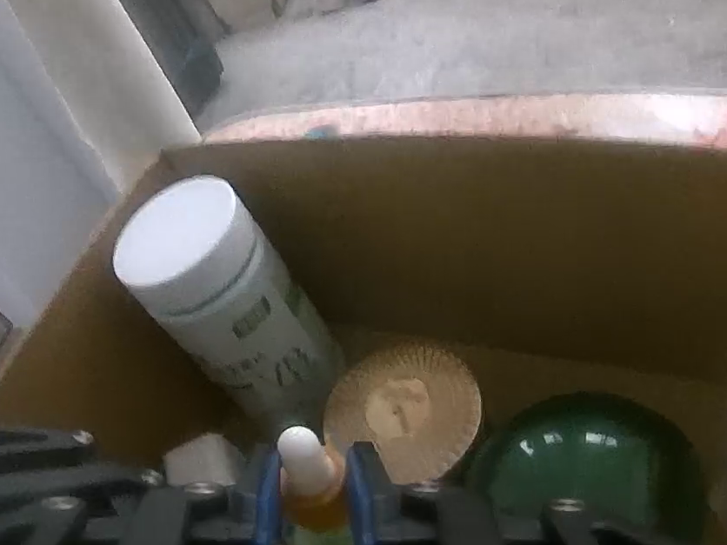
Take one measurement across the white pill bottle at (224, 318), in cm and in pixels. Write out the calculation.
Actual span ≈ 4.9 cm
Opposite edges: (187, 352), (284, 266)
Span in the image = √((284 − 187)² + (352 − 266)²) = 130 px
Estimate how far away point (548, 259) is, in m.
0.211
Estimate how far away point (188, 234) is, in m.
0.225
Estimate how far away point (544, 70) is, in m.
1.168
